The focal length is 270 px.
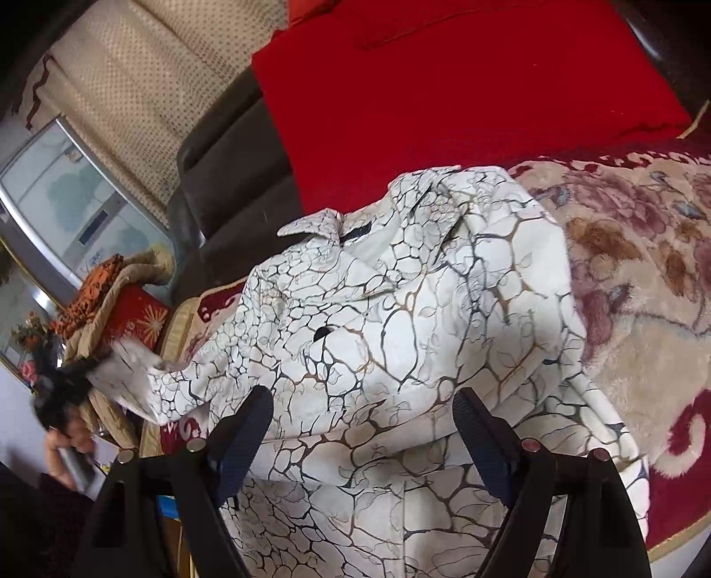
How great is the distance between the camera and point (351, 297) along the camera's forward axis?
310mm

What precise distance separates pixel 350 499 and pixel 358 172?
481 mm

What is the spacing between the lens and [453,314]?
0.677 feet

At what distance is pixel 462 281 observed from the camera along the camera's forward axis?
204 mm

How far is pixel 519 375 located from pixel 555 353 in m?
0.028

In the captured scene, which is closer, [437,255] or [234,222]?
[437,255]

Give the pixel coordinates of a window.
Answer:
(61, 195)

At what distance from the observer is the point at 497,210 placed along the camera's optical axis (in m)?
0.200

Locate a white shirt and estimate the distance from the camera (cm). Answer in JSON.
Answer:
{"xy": [400, 337], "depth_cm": 23.3}

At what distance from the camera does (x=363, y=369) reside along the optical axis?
24.8 cm

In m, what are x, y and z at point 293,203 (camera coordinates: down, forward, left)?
(-0.229, 0.532, 0.140)

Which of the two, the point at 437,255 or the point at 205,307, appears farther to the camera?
the point at 205,307

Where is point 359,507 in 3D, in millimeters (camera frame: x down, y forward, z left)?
(147, 168, 1)

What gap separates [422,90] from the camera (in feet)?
1.090

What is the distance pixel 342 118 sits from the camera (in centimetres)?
40.0

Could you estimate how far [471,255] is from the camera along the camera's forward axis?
19.9 cm

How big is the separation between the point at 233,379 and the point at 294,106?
1.661 feet

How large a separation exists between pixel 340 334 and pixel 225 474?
20.3cm

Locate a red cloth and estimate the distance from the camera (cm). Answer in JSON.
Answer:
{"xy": [444, 98], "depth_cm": 32.4}

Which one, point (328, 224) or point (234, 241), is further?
point (234, 241)

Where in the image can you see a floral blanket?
[644, 284]
